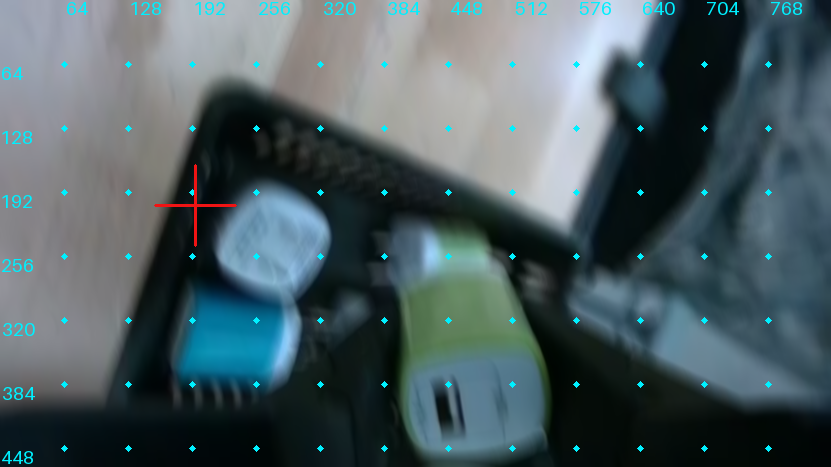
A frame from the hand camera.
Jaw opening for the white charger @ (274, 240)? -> 31 mm.
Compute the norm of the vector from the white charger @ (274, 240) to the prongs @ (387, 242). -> 60 mm.
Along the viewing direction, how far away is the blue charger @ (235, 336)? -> 130 mm.
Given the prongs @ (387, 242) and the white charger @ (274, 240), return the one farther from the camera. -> The prongs.
